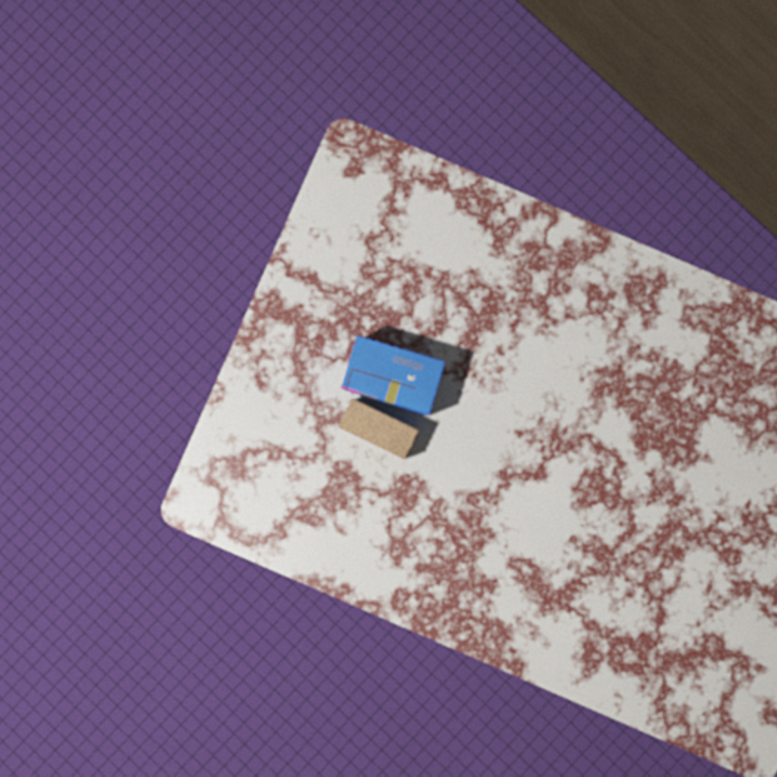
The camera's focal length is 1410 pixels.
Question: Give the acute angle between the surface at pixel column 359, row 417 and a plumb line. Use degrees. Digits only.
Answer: 90

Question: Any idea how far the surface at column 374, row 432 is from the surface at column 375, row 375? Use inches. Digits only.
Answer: 1.6

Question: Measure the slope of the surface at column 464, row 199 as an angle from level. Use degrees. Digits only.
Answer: 0

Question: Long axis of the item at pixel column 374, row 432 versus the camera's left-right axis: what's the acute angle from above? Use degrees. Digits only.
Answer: 26

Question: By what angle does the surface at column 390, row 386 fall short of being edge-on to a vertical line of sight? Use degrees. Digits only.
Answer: 90

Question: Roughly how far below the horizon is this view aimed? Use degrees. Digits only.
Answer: 87

